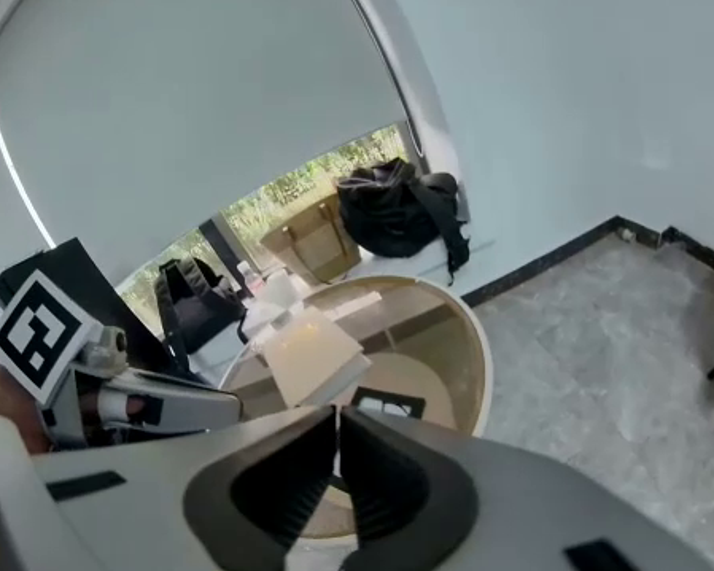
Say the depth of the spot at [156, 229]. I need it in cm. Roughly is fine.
I'd say 78 cm.

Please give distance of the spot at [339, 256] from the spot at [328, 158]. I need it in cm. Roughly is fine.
Looks like 55 cm.

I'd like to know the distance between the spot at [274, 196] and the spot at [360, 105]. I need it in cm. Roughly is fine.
~58 cm

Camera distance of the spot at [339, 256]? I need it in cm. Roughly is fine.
I'd say 84 cm.

